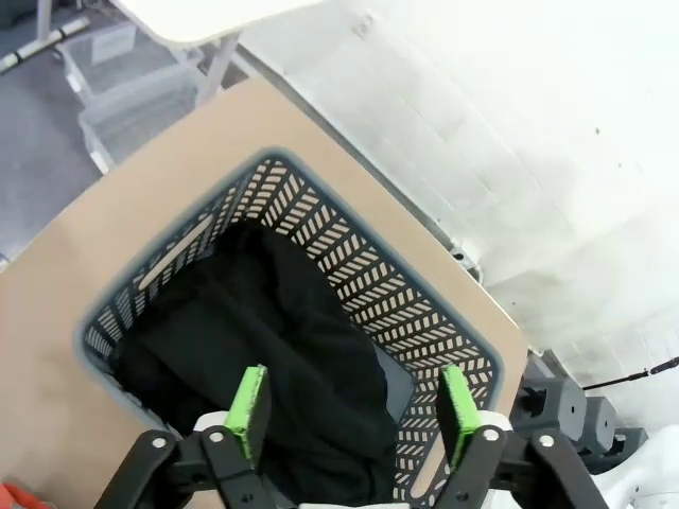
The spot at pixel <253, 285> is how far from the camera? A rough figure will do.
30 centimeters
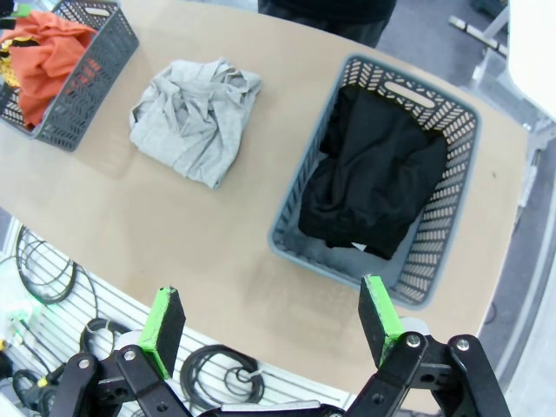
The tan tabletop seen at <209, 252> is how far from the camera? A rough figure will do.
51 centimeters
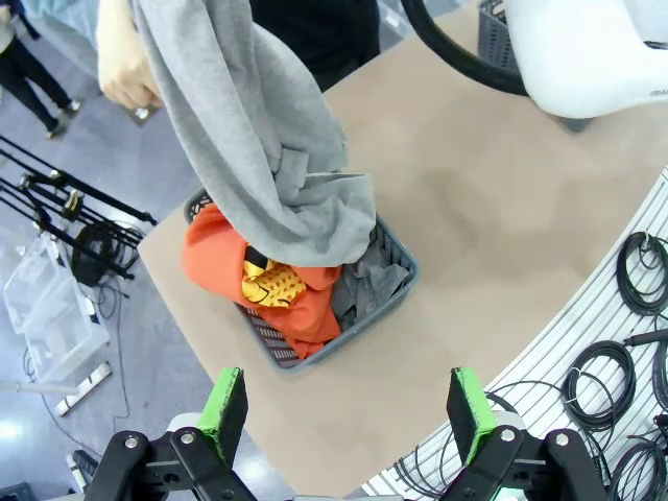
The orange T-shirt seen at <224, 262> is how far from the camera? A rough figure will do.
41 centimeters
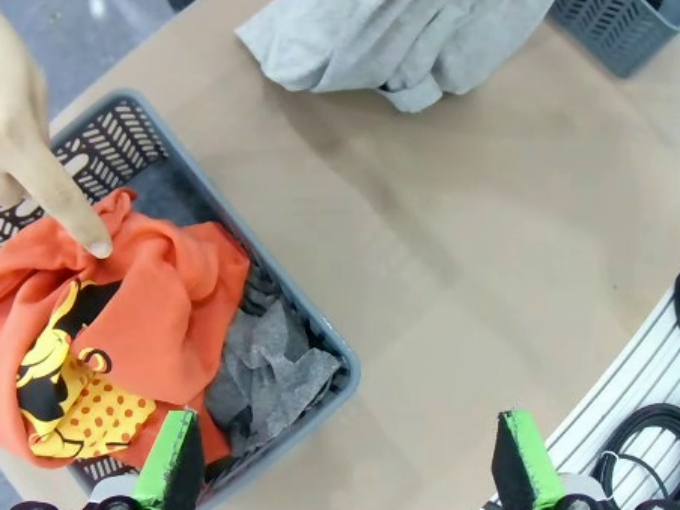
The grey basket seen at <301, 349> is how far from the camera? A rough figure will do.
43 centimeters
